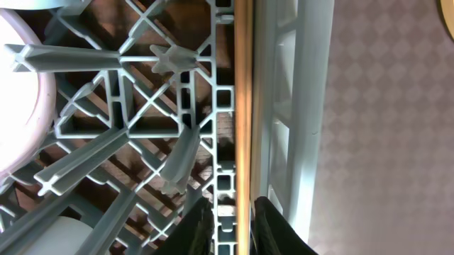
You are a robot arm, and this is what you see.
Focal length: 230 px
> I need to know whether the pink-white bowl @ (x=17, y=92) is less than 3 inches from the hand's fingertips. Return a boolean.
false
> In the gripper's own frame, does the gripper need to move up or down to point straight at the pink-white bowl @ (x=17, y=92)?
Shift up.
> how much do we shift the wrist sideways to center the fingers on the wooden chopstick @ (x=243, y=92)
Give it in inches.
I'd say 0.4 inches right.
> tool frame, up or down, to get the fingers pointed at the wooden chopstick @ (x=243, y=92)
Move the gripper up.
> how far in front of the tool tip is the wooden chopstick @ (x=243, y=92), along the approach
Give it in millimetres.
Still 79 millimetres.
